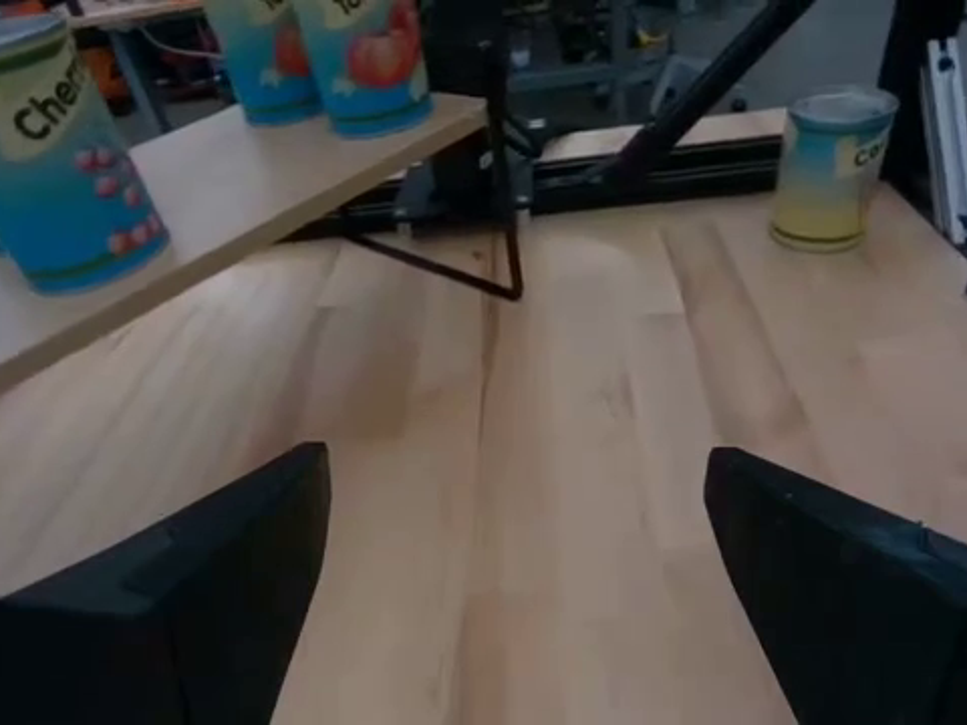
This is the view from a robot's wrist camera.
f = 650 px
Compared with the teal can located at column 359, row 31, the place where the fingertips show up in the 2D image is lower.
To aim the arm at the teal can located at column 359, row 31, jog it 7.3 cm to the left and 10.8 cm up.
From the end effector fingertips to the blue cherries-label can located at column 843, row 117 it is 43.4 cm.
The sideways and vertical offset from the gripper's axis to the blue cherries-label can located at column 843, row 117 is 23.2 cm to the right and 6.6 cm up.
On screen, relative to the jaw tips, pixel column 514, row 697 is lower.
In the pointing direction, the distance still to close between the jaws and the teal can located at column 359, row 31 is 29.5 cm.
